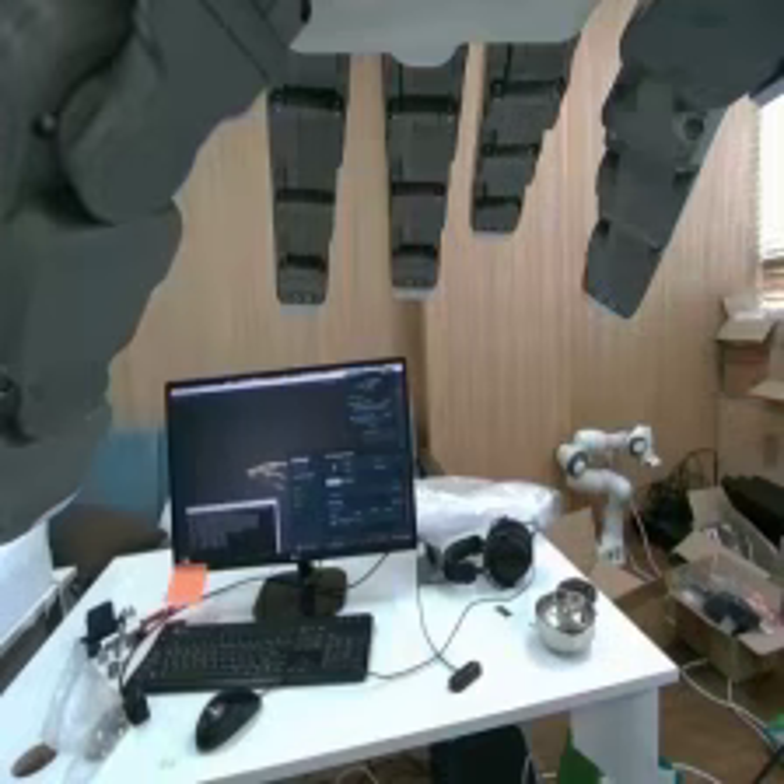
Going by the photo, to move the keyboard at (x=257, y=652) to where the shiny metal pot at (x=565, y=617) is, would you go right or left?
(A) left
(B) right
B
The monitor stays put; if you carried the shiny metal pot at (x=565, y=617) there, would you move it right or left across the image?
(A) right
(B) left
B
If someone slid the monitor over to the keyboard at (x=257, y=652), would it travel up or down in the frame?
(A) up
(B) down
B
